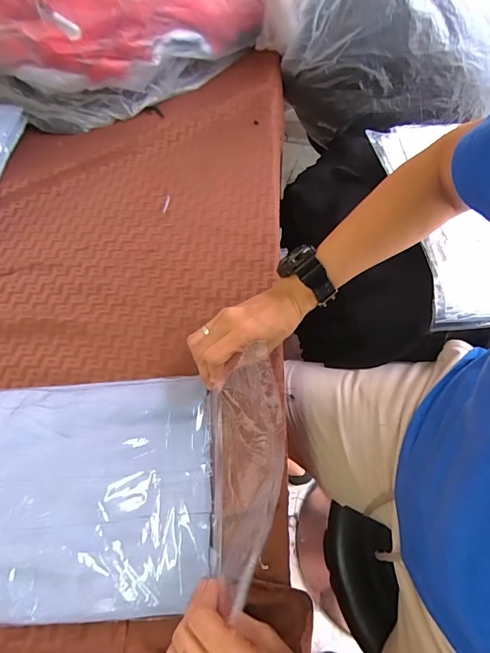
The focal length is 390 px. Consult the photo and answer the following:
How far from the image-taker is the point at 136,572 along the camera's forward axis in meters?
0.36

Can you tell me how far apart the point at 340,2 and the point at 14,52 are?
19.33 inches

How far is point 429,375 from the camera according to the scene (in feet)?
1.63

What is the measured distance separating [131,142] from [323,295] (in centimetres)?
44.7

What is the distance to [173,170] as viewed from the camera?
62.3cm

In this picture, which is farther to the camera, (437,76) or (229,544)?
(437,76)

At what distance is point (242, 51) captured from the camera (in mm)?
697

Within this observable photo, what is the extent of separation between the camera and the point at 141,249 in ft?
1.85

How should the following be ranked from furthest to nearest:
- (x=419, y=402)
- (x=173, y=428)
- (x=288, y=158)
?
1. (x=288, y=158)
2. (x=419, y=402)
3. (x=173, y=428)

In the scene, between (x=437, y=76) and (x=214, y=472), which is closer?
(x=214, y=472)

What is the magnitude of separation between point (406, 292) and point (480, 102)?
1.456 feet

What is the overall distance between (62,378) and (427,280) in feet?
1.49

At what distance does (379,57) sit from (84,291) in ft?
1.97

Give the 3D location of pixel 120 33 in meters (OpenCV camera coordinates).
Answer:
(-0.168, -0.402, 0.536)

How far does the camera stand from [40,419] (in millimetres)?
432

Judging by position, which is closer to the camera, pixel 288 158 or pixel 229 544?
pixel 229 544

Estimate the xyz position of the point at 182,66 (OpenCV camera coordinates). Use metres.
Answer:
(-0.101, -0.435, 0.648)

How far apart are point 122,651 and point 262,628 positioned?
0.12 metres

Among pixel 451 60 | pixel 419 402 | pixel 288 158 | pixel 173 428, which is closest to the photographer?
pixel 173 428

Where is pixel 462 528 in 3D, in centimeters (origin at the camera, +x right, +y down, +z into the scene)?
(15.9, 14.7, 28.0)

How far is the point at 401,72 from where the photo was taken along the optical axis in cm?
63.2

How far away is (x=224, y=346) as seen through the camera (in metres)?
0.38

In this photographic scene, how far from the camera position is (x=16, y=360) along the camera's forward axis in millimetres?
498
